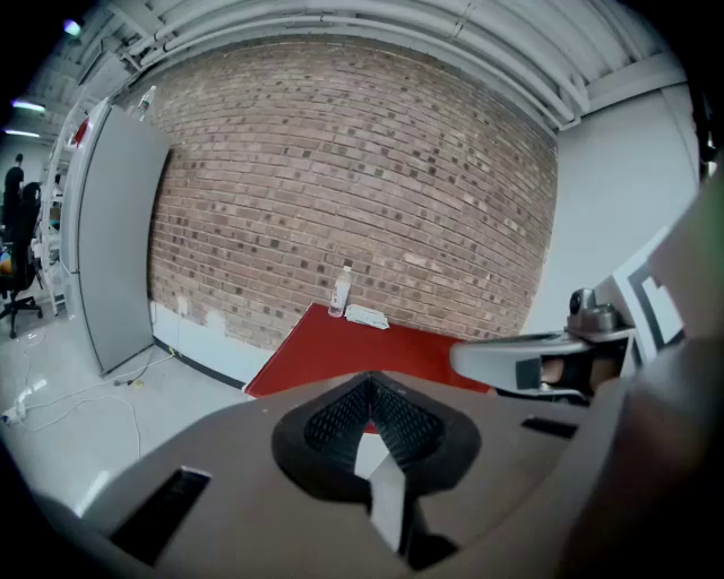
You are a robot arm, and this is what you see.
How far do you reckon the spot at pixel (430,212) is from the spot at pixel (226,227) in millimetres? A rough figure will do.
1048
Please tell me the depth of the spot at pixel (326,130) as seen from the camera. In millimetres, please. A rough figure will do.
656
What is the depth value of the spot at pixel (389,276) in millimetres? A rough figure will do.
839
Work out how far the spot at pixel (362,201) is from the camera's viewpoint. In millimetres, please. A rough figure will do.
752
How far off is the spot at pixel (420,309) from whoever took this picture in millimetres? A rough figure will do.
888
